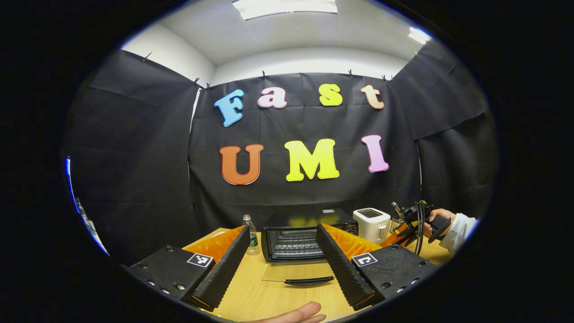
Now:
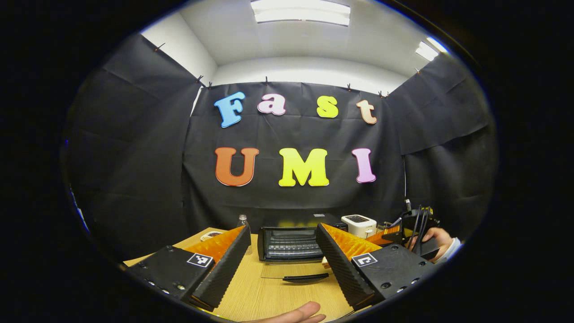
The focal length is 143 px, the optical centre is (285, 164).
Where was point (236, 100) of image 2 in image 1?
[236, 98]
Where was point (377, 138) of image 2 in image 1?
[387, 123]
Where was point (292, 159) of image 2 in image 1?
[298, 152]
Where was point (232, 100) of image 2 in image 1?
[231, 98]
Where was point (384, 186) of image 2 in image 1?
[399, 174]
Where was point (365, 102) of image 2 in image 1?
[369, 87]
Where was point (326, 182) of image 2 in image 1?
[336, 173]
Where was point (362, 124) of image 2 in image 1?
[369, 109]
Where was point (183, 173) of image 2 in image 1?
[191, 176]
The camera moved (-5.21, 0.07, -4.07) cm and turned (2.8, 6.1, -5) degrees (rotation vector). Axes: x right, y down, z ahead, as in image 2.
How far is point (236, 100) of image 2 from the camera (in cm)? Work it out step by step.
Match in image 1: (236, 98)
Lens distortion: too large to triangulate
Estimated depth: about 99.4 cm
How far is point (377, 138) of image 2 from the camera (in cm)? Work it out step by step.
Match in image 1: (387, 123)
Lens distortion: too large to triangulate
Estimated depth: about 96.6 cm
